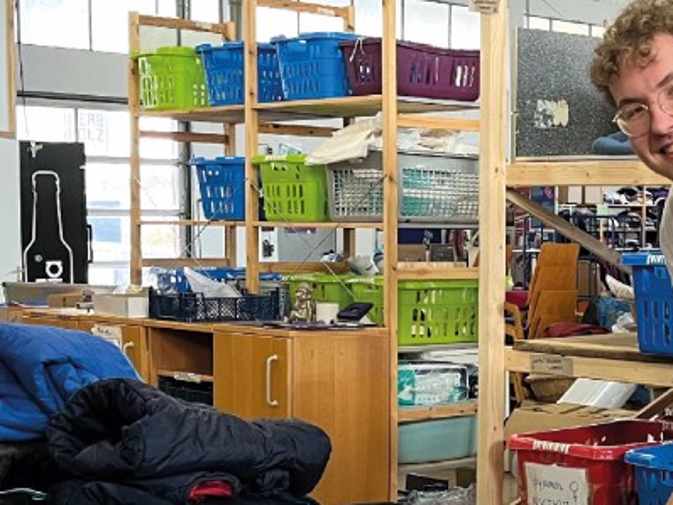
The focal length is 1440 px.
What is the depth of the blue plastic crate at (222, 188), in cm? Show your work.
Edges: (218, 156), (218, 221)
True size ≈ 32.9 cm
Apparent size = 221 − 156 = 65 px
Distance = focal length × true size ÷ apparent size = 1440 × 32.9 ÷ 65 = 728.9 cm
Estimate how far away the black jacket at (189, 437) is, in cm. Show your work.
Edges: (49, 425), (331, 459)
True size ≈ 38.0 cm
Apparent size = √((331 − 49)² + (459 − 425)²) = 284 px
Distance = focal length × true size ÷ apparent size = 1440 × 38.0 ÷ 284 = 192.7 cm
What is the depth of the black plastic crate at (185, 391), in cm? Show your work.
Edges: (157, 381), (213, 392)
True size ≈ 26.2 cm
Apparent size = √((213 − 157)² + (392 − 381)²) = 57 px
Distance = focal length × true size ÷ apparent size = 1440 × 26.2 ÷ 57 = 661.9 cm
